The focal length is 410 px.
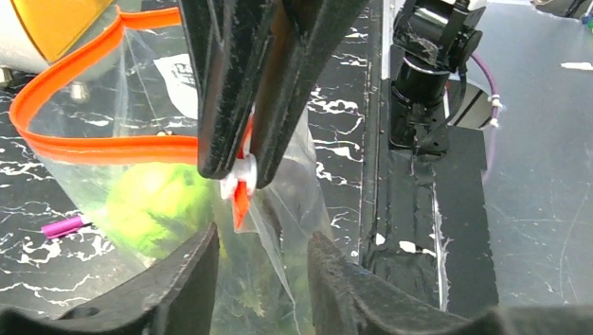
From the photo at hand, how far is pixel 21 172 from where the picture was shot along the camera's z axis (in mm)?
460

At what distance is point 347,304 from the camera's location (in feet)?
0.266

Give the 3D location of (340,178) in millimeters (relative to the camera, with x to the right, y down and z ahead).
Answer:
(50, 13, 476)

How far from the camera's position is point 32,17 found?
0.397m

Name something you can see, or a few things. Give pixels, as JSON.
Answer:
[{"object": "zipper", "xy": [109, 151]}]

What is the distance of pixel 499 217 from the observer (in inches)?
17.93

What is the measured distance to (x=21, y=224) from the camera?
16.49 inches

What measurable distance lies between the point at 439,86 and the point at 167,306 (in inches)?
19.47

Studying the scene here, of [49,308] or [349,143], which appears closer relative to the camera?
[49,308]

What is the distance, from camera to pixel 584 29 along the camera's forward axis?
67.0 cm

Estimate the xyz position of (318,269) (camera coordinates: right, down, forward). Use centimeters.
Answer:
(0.6, 2.7, 10.7)

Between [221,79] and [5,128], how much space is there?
0.531 meters

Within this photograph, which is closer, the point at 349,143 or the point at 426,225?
the point at 426,225

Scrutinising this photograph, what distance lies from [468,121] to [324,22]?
480 mm

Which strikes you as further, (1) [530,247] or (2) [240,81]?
(1) [530,247]

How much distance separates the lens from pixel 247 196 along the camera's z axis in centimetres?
12.7

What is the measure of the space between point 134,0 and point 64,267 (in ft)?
1.235

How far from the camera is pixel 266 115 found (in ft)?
0.403
